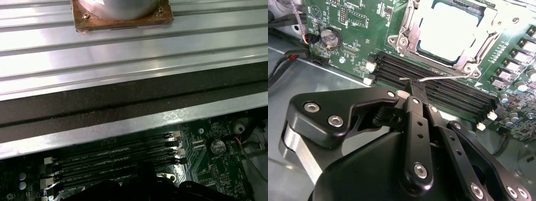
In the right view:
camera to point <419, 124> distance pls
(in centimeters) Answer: Maybe 9.5 cm.
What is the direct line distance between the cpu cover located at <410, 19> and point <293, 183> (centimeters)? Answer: About 15.9 cm apart.
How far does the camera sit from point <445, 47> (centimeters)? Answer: I'd estimate 15.5 cm.
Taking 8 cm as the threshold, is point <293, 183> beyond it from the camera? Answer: yes
